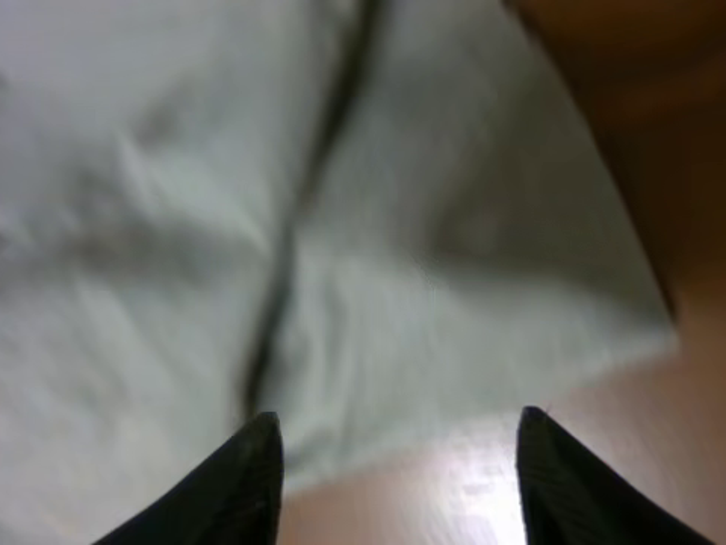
Q: Is point [410, 323] farther from the camera than point [670, 58], or is it the other way around?
A: Point [410, 323].
Q: Is the distance from the camera to point [269, 477] smaller than the distance from the camera to point [29, 451]? (yes/no)
A: Yes.
Q: Given point [481, 46] and point [316, 320], return the one closer to the camera.
A: Point [481, 46].
Q: What's the straight distance from point [670, 58] over to point [269, 477]? Round it.
A: ~16 centimetres.
